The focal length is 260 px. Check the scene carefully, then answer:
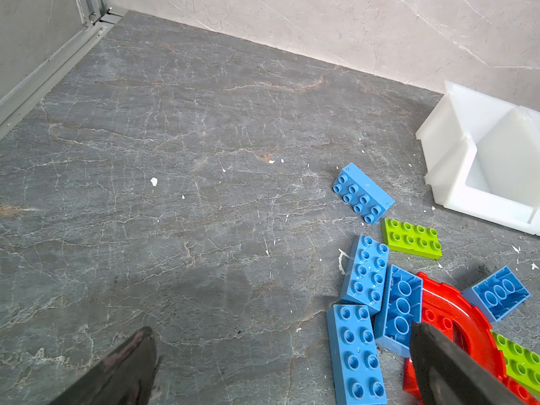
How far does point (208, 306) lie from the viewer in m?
0.218

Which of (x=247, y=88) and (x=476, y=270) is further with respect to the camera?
(x=247, y=88)

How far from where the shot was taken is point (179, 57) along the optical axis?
0.401 meters

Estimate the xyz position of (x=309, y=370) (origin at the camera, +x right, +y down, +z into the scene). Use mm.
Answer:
(32, 123, 205)

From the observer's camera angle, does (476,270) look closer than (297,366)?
No

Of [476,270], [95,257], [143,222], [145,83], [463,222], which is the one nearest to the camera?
[95,257]

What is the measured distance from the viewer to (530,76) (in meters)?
0.496

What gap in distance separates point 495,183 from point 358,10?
0.351 m

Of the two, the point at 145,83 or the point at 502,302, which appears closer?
the point at 502,302

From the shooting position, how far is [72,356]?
0.188 metres

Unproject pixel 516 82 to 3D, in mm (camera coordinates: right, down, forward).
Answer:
(520, -235, 509)

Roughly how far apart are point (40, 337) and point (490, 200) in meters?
0.434

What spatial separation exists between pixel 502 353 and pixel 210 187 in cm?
30.9

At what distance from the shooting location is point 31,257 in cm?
21.8

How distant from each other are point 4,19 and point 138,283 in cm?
37.7

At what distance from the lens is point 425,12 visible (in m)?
0.439

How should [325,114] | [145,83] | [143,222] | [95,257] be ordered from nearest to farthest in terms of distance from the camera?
[95,257] < [143,222] < [145,83] < [325,114]

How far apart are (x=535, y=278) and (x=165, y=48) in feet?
1.896

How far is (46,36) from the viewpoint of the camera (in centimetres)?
40.5

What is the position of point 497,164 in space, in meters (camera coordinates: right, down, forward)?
(0.333, -0.052, 0.358)

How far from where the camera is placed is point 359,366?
193 millimetres

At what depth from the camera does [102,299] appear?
0.686 ft

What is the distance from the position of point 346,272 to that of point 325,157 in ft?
0.487
